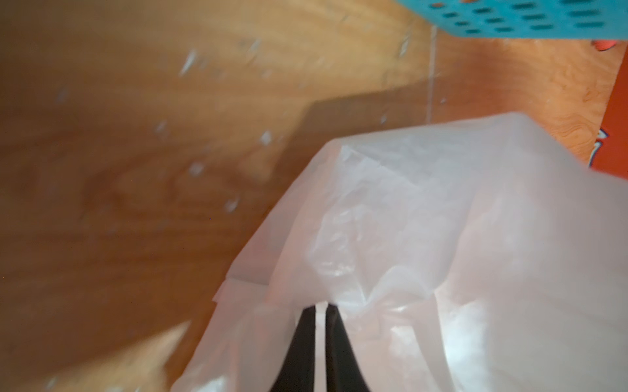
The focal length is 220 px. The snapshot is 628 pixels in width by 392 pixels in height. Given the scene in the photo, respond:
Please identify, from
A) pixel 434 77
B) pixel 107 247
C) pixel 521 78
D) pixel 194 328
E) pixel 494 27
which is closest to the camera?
pixel 107 247

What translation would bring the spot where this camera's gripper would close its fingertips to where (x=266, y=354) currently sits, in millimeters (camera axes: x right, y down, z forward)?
(-22, 18, 3)

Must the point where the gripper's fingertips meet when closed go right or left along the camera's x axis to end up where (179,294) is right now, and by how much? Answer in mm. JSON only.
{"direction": "left", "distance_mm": 53}

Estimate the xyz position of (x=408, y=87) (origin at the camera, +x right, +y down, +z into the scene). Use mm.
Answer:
(50, -53, 123)

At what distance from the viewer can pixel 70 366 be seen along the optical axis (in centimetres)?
7.1

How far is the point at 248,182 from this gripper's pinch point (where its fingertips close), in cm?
6.0

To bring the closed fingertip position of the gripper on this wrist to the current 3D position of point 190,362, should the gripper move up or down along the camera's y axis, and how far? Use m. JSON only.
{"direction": "down", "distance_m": 0.018}

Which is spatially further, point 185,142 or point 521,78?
point 521,78

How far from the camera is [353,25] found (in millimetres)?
97

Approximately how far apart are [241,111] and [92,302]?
0.076 meters

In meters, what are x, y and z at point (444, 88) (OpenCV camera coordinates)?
(0.080, -0.060, 0.140)

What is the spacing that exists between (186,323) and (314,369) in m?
0.055

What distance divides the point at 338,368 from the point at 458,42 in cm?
17.3

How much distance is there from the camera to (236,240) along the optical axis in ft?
0.300

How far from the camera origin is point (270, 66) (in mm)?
83

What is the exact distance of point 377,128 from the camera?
0.387ft

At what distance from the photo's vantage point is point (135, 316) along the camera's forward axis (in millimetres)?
78

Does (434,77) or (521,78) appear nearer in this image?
(434,77)

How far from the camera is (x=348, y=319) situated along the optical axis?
0.384ft

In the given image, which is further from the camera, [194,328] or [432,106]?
[432,106]

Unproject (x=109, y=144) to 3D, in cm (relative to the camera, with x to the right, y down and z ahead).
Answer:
(-6.1, -1.2, 6.4)

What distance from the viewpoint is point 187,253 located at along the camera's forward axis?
82 millimetres

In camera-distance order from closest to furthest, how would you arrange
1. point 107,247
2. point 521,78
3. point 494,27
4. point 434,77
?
point 107,247, point 494,27, point 434,77, point 521,78

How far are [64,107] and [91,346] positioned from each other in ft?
0.233

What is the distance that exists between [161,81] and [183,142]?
18mm

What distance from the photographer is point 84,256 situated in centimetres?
6.7

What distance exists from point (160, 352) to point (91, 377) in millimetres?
19
